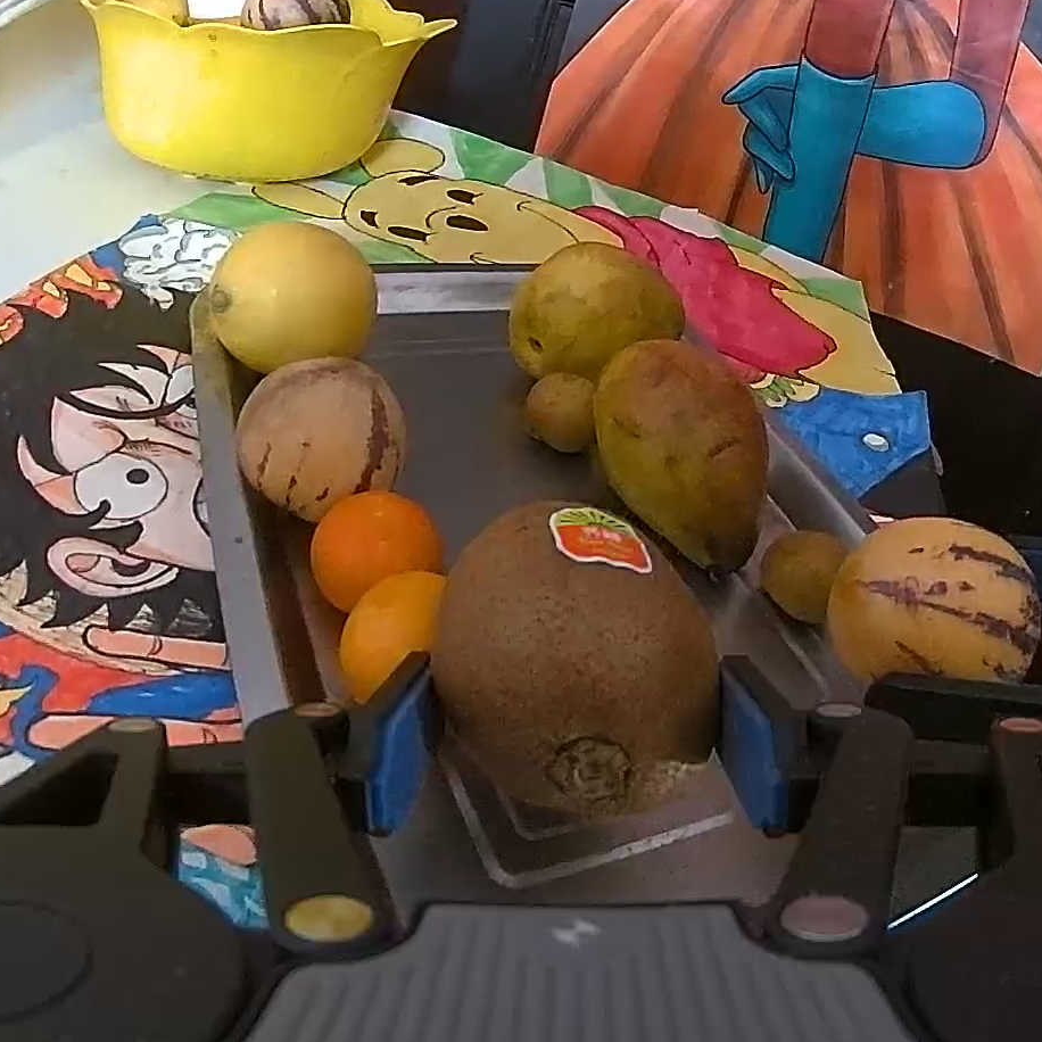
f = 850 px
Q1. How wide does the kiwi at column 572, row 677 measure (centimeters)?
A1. 4.6 centimeters or so.

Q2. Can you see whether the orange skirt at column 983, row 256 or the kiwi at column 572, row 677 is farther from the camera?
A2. Probably the orange skirt.

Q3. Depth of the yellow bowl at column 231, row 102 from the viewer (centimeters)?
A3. Depth: 36.1 centimeters.

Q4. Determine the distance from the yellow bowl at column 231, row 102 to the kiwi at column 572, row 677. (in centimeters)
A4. Roughly 35.8 centimeters.

